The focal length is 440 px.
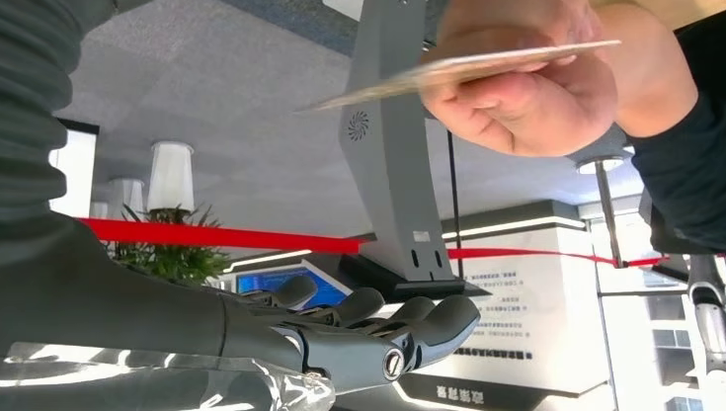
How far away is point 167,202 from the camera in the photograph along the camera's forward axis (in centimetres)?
298.7

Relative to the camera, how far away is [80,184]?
8.704 ft

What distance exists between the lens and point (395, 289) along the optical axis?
1.126 metres

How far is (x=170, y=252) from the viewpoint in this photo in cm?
297.7

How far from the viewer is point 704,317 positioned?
62.40 inches

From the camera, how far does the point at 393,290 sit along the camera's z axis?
1122mm

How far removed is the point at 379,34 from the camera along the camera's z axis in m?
1.354

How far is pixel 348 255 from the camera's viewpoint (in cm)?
131.5
